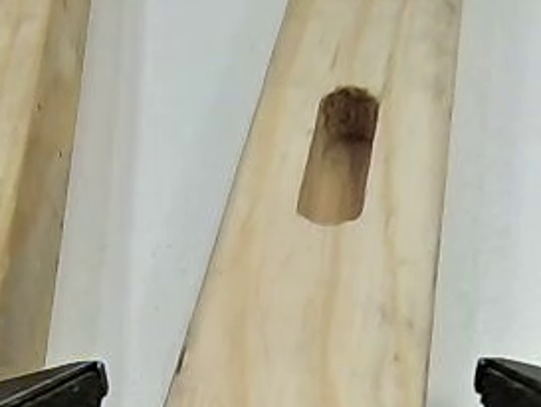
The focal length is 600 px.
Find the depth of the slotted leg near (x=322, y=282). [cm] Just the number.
9.9
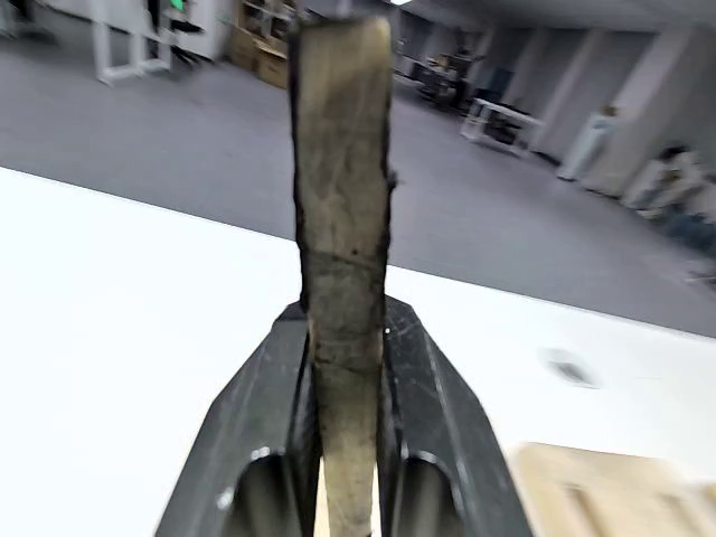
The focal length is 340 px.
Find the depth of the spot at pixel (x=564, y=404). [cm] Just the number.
36.2
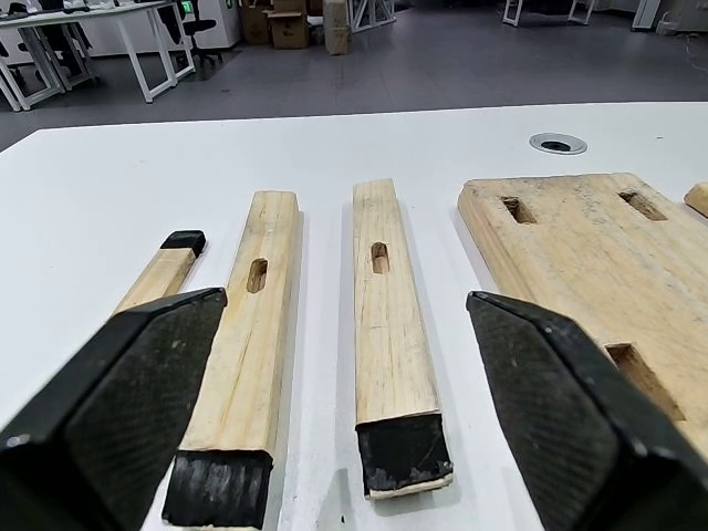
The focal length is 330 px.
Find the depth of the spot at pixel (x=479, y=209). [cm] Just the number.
24.8
